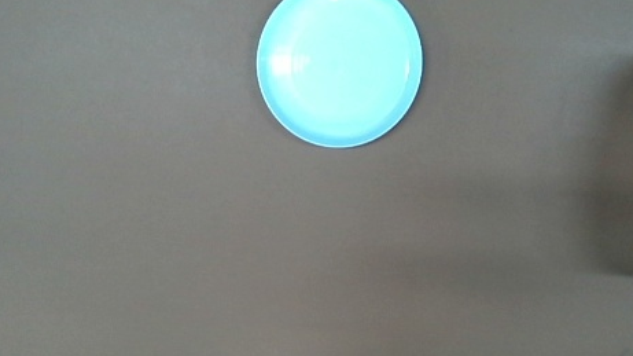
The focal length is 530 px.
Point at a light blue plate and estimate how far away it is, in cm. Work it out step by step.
Pixel: (338, 48)
Edge pixels: (257, 61), (422, 61)
Size in pixels = 422 - 257 = 165 px
Physical size ≈ 18.5 cm
Depth = focal length * physical size / size in pixels = 530 * 18.5 / 165 = 59.4 cm
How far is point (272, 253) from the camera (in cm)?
66.0
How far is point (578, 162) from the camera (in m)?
0.62
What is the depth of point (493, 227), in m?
0.64
